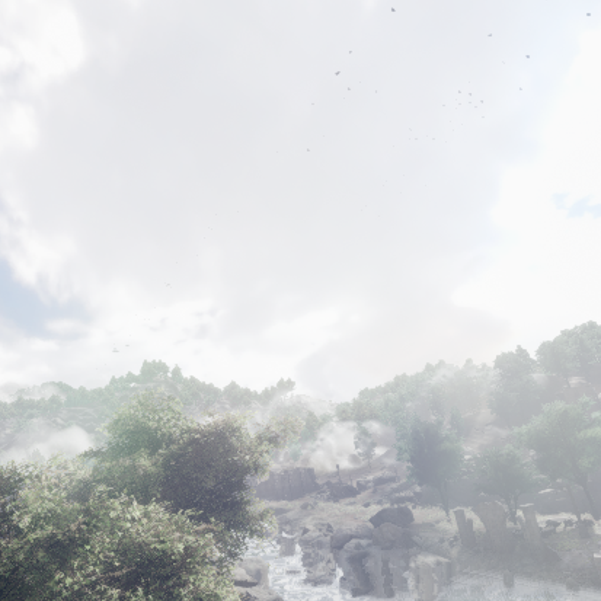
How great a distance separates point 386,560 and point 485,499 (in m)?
24.0

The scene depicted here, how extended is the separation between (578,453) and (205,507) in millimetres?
48745

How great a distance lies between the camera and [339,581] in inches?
1911

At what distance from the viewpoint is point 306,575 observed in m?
56.1

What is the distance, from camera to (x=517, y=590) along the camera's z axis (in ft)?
127

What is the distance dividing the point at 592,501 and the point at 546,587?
1796 cm

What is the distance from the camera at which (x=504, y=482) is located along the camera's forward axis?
54867 millimetres

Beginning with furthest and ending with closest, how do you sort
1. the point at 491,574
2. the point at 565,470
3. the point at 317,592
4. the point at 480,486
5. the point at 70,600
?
the point at 480,486, the point at 565,470, the point at 317,592, the point at 491,574, the point at 70,600

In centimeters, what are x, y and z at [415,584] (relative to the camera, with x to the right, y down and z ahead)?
(1117, 2785, 4437)

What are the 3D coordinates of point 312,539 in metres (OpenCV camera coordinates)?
(1.57, 32.68, 61.94)

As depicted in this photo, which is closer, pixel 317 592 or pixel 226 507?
pixel 226 507

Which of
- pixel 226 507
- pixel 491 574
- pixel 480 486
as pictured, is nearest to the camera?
pixel 226 507

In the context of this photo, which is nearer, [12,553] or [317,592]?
[12,553]

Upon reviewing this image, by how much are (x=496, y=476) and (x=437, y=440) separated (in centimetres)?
1224

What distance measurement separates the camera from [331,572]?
55.2 meters

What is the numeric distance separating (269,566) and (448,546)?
23.4m

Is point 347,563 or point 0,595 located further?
point 347,563

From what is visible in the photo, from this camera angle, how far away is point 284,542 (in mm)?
68414

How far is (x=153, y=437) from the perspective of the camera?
2025cm

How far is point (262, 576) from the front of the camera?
49.1 metres

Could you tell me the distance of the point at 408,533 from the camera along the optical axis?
171ft

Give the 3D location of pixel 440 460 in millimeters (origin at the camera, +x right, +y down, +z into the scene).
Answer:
(19734, 23011, 65128)

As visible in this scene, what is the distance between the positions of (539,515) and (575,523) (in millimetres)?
9248
